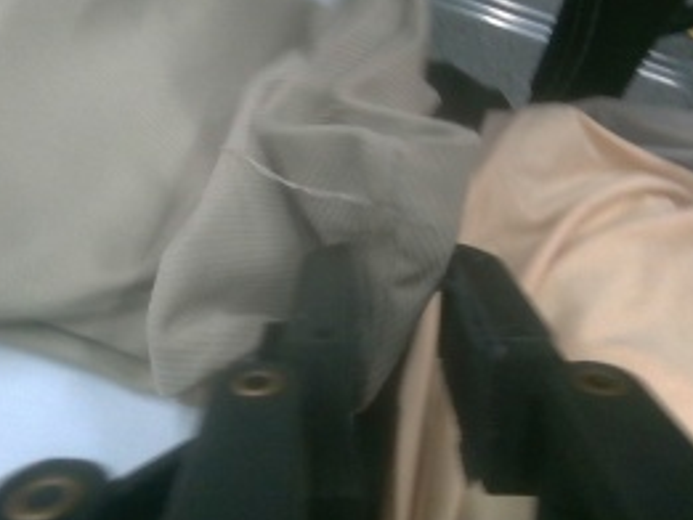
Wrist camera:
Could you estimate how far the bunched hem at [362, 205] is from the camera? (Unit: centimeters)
10.4
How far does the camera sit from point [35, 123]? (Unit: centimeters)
13.0
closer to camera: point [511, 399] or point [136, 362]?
point [511, 399]
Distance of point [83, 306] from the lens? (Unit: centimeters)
11.8
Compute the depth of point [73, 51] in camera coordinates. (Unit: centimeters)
14.1
